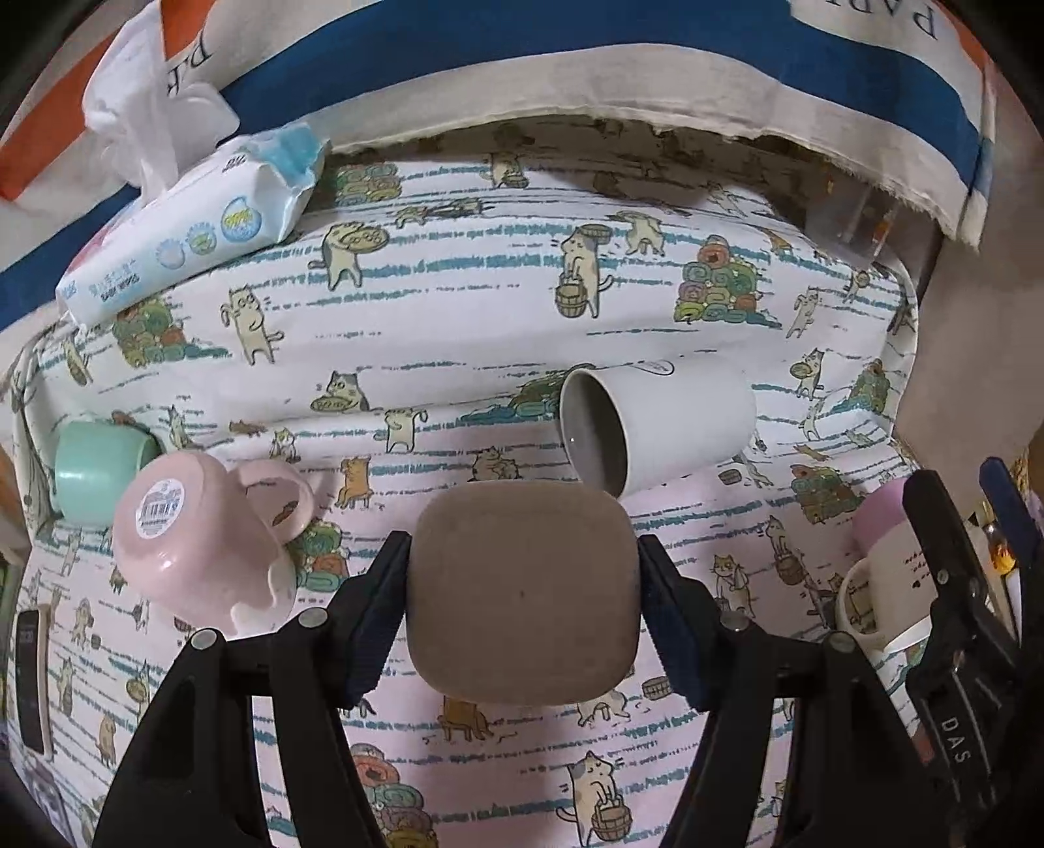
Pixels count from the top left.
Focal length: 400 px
pixel of the cat-print tablecloth = (456, 313)
pixel of the taupe square cup = (522, 590)
pink mug position in the image = (201, 541)
white cup visible = yes
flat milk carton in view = no
